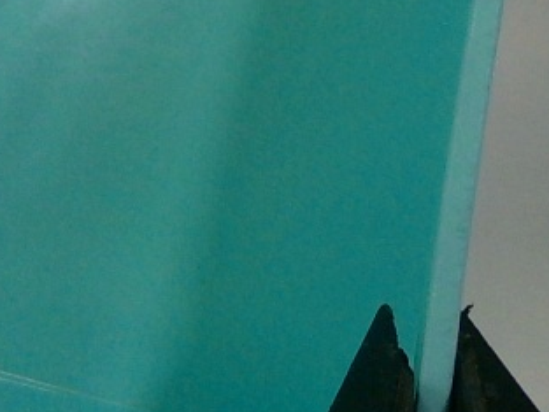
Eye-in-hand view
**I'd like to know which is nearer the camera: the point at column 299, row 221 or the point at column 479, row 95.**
the point at column 479, row 95

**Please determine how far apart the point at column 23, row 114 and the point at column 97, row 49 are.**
2.9cm

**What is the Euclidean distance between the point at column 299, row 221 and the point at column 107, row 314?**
5.9cm

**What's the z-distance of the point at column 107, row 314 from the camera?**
20.1cm

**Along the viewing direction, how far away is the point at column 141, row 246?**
20.1cm

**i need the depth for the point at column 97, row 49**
21.3cm

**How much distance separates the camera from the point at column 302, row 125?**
19.4cm

